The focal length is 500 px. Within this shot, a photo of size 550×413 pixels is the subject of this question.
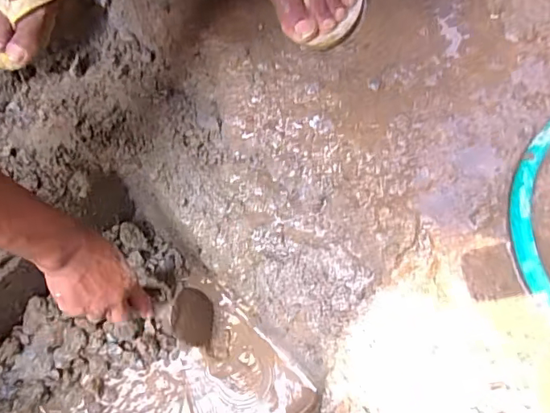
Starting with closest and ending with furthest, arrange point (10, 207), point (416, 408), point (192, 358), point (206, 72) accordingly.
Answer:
point (10, 207) → point (416, 408) → point (206, 72) → point (192, 358)

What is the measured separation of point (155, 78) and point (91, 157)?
0.406 ft

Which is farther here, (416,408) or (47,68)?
(47,68)

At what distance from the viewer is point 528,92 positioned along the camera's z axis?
0.538 metres

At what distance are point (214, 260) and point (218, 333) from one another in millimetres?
192

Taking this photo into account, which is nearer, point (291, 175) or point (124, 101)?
point (291, 175)

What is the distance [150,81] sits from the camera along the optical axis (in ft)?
2.010

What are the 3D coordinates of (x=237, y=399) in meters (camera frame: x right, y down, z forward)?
(-0.059, 0.291, 0.713)

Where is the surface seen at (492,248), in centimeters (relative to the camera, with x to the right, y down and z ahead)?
(20.1, 4.2, 48.3)

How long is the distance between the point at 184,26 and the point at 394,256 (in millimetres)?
341

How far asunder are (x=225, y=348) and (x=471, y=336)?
1.276 ft

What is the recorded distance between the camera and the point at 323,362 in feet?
1.848

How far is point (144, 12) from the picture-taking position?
587 millimetres

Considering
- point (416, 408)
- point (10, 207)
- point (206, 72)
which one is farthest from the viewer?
point (206, 72)

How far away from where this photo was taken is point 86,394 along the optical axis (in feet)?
2.275

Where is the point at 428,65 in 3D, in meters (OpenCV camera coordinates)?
(0.158, -0.145, 0.560)

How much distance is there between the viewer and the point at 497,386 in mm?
477

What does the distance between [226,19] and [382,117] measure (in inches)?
8.03

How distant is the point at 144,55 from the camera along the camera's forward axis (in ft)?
2.042

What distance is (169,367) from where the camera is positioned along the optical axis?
720 mm

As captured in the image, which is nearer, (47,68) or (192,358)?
(47,68)

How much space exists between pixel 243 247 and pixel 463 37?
32.5 centimetres

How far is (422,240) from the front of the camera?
496mm
